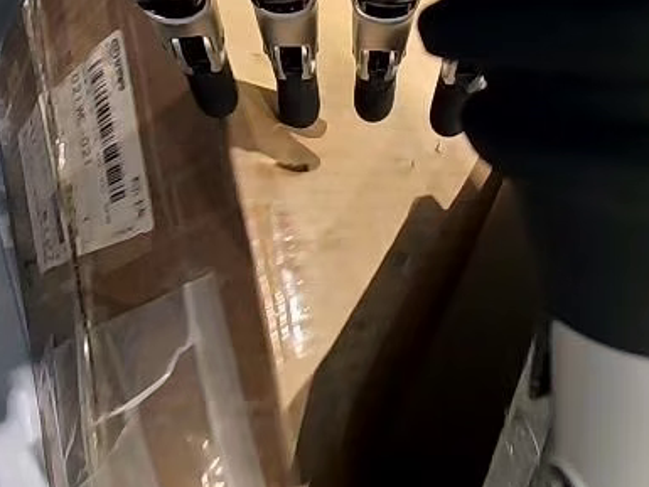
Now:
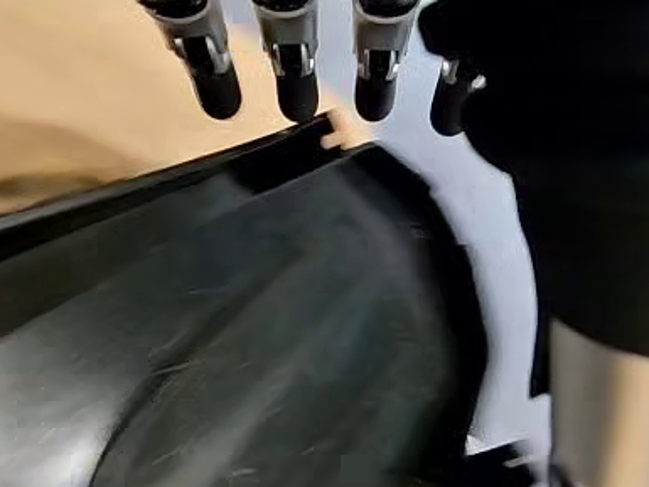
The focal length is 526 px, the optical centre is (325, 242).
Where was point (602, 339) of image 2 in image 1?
on the gripper
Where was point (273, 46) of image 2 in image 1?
on the gripper
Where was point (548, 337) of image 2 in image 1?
on the gripper
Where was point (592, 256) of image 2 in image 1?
on the gripper
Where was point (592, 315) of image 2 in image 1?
on the gripper
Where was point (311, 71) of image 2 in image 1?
on the gripper
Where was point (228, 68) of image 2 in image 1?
on the gripper
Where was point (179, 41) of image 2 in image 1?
on the gripper
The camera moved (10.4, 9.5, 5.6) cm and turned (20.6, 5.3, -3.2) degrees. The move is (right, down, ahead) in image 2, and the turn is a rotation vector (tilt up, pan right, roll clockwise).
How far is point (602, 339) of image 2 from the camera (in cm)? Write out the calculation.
Same point in image 1: it moves with the camera, so can't triangulate
Depth: about 6.7 cm
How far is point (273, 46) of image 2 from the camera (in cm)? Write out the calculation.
Same point in image 1: it moves with the camera, so can't triangulate
Depth: about 15.4 cm
